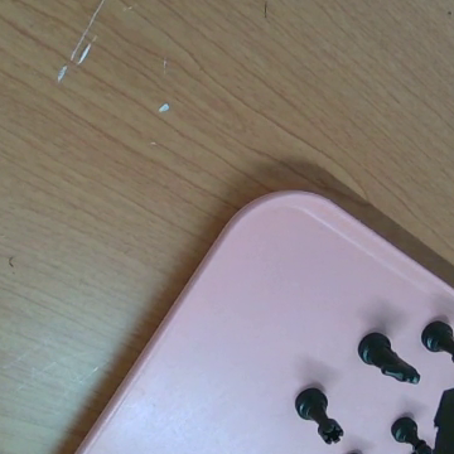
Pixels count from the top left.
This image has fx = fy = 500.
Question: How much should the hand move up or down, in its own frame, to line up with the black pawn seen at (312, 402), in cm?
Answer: Down by 11.3 centimetres.

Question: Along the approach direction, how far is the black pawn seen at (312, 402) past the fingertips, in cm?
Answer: 12.7 centimetres.

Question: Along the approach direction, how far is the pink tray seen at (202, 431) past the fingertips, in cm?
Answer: 11.6 centimetres.

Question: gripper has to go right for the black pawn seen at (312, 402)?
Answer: Yes.

